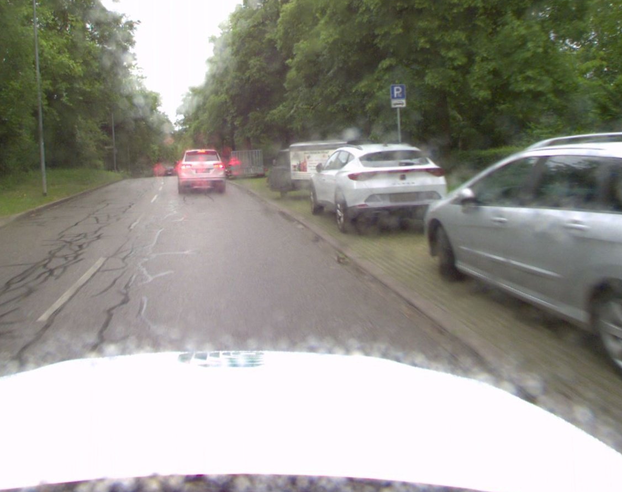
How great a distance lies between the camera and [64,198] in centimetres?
1917

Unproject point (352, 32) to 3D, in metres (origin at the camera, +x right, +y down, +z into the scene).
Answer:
(1.34, -6.87, 17.19)

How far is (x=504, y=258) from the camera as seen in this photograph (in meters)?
5.08

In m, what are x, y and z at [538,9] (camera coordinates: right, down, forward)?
(6.79, -7.12, 16.79)

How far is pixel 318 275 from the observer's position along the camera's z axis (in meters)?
6.79

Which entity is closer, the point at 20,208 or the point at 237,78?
the point at 20,208

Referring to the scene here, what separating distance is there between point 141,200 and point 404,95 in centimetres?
872

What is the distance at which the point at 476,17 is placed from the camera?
19.3m

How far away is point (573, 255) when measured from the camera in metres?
4.24

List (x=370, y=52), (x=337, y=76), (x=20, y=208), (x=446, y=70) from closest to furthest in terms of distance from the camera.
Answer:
(x=20, y=208) < (x=446, y=70) < (x=337, y=76) < (x=370, y=52)

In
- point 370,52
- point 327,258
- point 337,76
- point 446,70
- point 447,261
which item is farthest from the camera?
point 370,52

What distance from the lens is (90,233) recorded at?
10.2 metres

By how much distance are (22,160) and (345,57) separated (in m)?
15.9

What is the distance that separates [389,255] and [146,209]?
819 centimetres

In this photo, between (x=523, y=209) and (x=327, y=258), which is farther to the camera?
(x=327, y=258)

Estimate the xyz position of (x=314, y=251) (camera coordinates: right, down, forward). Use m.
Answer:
(0.00, 0.06, 8.21)

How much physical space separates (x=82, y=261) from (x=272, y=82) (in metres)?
34.5

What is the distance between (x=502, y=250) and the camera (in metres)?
5.13

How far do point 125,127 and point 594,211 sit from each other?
67012 millimetres

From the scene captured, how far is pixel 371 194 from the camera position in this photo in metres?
9.09

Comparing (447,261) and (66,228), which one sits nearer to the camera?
(447,261)

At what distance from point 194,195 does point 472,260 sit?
46.1 ft

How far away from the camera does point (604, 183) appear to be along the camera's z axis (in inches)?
157
